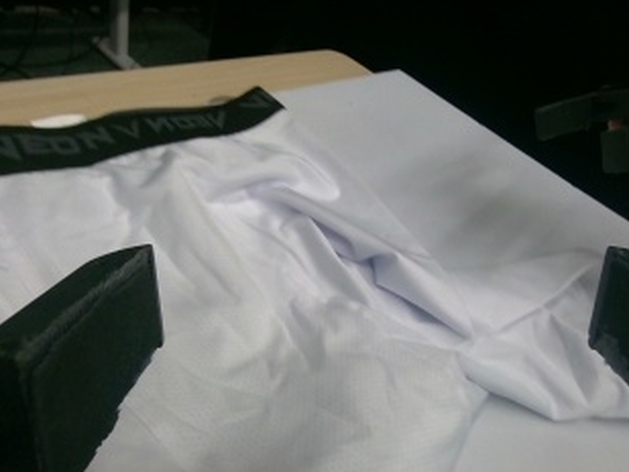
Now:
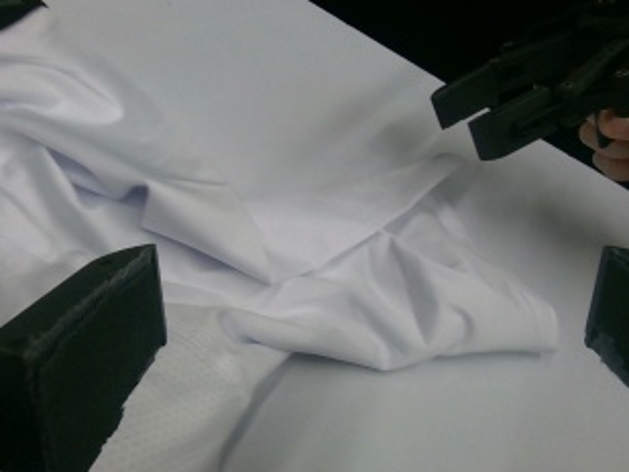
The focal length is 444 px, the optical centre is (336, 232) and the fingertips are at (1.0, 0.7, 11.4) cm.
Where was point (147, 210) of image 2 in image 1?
[379, 272]
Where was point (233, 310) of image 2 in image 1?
[460, 354]
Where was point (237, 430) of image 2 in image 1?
[460, 446]
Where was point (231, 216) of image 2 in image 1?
[442, 283]
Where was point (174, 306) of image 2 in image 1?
[420, 345]
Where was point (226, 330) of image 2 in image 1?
[460, 367]
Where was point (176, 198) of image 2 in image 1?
[411, 265]
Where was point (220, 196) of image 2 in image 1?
[433, 267]
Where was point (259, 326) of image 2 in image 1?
[474, 369]
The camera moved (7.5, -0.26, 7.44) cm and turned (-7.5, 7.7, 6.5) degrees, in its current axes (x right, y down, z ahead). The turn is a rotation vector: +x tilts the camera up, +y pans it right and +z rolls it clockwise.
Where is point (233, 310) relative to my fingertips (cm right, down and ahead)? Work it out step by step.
Same point in image 1: (460, 354)
Lens distortion: small
With the camera's turn undone = (460, 354) rotated by (7.5, -7.7, -6.5) degrees = (404, 280)
Disparity in x = 404 - 233 = 171 px
Pixels from centre = 404 - 336 = 68 px
Depth = (focal length * move right - pixels from centre * move ahead) / disparity = (444 * 7.5 - 68 * 7.44) / 171 = (3330 - 505.92) / 171 = 2824.08 / 171 = 16.5 cm
Right of the camera = (x - centre x) * depth / focal length = (233 - 336) * 16.5 / 444 = -3.8 cm
Down from the camera = (y - centre y) * depth / focal length = (310 - 232) * 16.5 / 444 = 2.9 cm
From the fingertips = (right, down, depth) - fingertips = (-3.8, 2.9, 16.5) - (1.0, 0.7, 11.4) = (-4.8, 2.2, 5.1) cm
Between the fingers? no
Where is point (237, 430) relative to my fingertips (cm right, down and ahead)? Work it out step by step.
Same point in image 1: (460, 446)
Lens distortion: small
With the camera's turn undone = (460, 446) rotated by (7.5, -7.7, -6.5) degrees = (411, 363)
Disparity in x = 411 - 237 = 174 px
Pixels from centre = 411 - 336 = 75 px
Depth = (focal length * move right - pixels from centre * move ahead) / disparity = (444 * 7.5 - 75 * 7.44) / 174 = (3330 - 558) / 174 = 2772 / 174 = 15.9 cm
Right of the camera = (x - centre x) * depth / focal length = (237 - 336) * 15.9 / 444 = -3.5 cm
Down from the camera = (y - centre y) * depth / focal length = (430 - 232) * 15.9 / 444 = 7.1 cm
From the fingertips = (right, down, depth) - fingertips = (-3.5, 7.1, 15.9) - (1.0, 0.7, 11.4) = (-4.5, 6.4, 4.5) cm
Between the fingers? no
